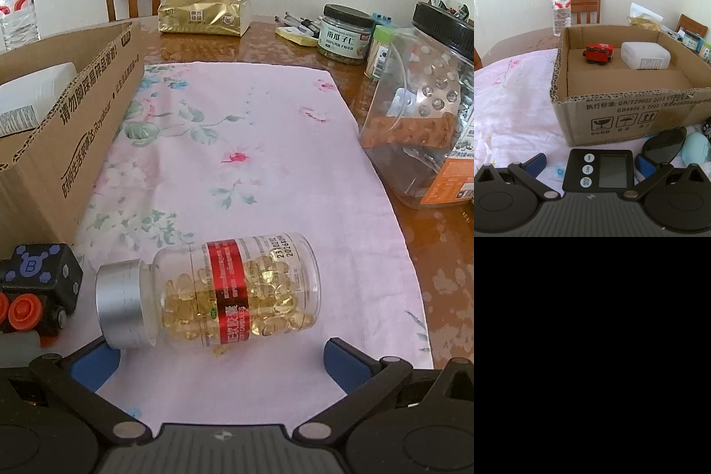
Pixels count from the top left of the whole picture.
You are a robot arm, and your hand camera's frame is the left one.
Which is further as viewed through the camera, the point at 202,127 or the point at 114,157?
the point at 202,127

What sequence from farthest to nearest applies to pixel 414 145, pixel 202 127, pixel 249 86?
pixel 249 86
pixel 202 127
pixel 414 145

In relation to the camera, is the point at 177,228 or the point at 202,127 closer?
the point at 177,228

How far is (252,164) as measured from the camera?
0.225 metres

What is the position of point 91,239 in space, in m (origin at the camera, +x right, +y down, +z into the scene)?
(-0.089, 0.000, 0.179)

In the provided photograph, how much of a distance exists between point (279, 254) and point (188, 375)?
70 millimetres

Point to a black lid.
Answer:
(472,45)

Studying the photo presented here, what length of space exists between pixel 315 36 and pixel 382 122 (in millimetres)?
306

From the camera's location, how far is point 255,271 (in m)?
0.127

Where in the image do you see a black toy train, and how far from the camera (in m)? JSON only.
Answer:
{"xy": [30, 284], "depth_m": 0.129}

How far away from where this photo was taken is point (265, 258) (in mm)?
131

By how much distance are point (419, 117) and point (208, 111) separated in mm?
176

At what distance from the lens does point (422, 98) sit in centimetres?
17.7

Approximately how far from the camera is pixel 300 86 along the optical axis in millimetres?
308

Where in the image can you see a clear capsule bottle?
[233,289]

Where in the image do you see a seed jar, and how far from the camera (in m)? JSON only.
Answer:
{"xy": [345, 33], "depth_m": 0.342}

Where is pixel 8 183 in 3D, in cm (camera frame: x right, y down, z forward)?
(-10.0, -2.6, 11.2)

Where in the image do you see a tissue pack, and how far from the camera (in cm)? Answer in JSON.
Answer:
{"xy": [203, 17], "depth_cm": 38.7}

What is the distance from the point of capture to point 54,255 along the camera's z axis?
14.1 cm

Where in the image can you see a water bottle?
[15,9]

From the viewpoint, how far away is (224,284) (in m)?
0.123

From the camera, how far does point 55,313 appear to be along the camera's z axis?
0.434 feet

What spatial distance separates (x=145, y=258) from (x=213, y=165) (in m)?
0.087
